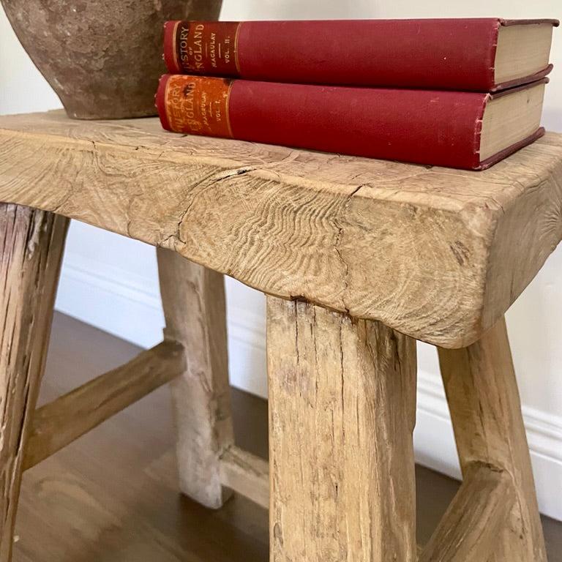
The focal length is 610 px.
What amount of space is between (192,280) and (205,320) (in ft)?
0.21

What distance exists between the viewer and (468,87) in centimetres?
41

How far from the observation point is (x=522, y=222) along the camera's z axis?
0.39 metres

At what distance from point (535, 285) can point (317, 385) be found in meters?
0.55

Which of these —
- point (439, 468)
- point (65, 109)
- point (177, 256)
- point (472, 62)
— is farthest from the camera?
point (439, 468)

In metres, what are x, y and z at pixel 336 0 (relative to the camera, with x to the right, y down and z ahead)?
(0.08, -0.41, 0.90)

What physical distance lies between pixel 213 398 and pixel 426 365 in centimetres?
36

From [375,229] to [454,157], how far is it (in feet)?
0.31

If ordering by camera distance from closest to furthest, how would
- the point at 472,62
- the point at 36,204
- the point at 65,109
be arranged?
the point at 472,62 → the point at 36,204 → the point at 65,109

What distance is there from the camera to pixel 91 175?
1.67 feet

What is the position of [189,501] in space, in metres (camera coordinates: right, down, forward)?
(-0.15, 0.36, 1.00)

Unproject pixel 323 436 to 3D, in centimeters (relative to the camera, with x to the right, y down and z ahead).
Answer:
(3, 11, 43)

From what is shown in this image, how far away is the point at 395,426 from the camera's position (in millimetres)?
440

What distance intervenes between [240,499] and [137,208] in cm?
68

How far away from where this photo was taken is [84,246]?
1533 mm

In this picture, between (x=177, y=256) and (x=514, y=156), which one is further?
(x=177, y=256)

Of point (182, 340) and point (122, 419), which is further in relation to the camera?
point (122, 419)

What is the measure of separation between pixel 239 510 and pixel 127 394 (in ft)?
0.94

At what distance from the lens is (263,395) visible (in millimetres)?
1269

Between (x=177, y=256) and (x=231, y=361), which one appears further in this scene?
(x=231, y=361)

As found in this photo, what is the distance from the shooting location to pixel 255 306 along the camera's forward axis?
122 centimetres

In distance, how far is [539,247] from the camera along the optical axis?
1.43 ft

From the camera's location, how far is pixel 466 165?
42cm
